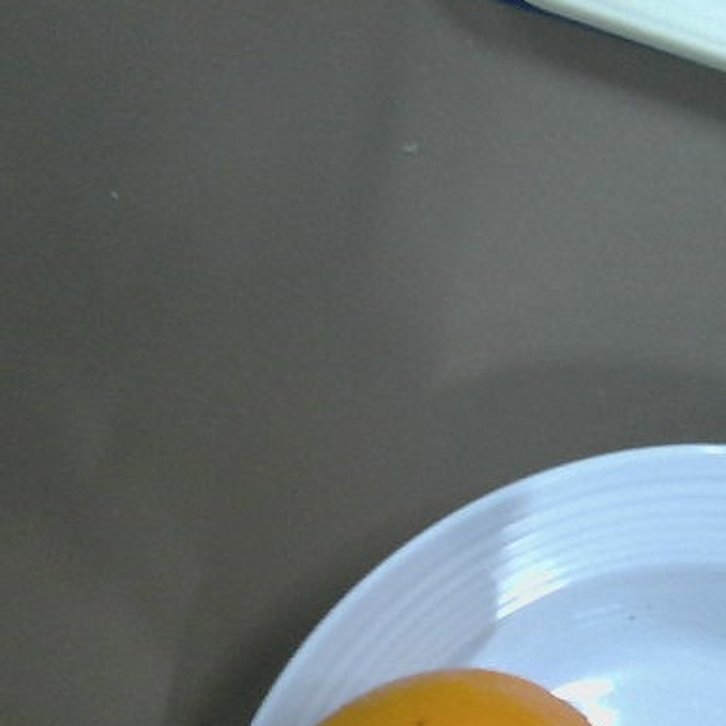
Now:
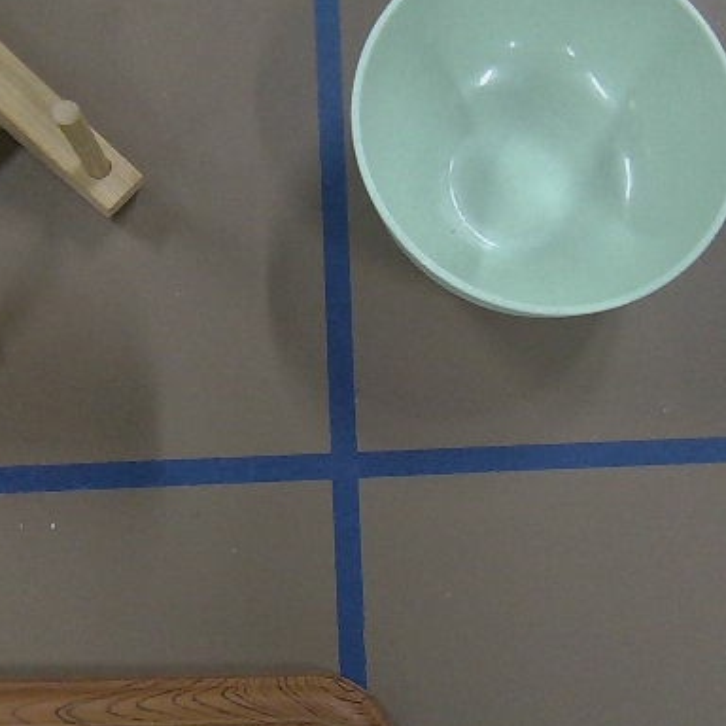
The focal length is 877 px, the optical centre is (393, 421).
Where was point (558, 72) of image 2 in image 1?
out of view
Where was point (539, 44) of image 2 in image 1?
out of view
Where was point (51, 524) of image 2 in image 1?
out of view
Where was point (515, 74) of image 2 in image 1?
out of view
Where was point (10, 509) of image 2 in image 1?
out of view
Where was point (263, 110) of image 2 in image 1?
out of view
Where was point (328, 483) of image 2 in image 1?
out of view
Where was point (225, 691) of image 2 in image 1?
out of view
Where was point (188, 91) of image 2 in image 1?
out of view
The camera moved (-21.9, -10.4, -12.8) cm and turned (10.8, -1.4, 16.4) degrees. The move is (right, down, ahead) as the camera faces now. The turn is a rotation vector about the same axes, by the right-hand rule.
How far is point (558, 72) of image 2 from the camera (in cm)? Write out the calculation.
In image 1: out of view, so can't triangulate
Estimated depth: about 32.9 cm
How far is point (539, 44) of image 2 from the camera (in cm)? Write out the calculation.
In image 1: out of view, so can't triangulate
Estimated depth: about 32.4 cm
